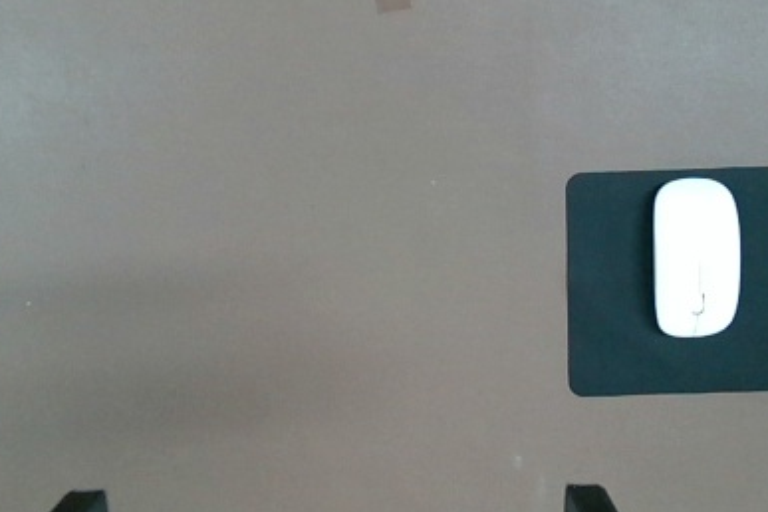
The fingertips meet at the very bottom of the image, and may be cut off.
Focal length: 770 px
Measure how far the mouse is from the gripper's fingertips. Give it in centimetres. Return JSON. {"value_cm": 43.4}
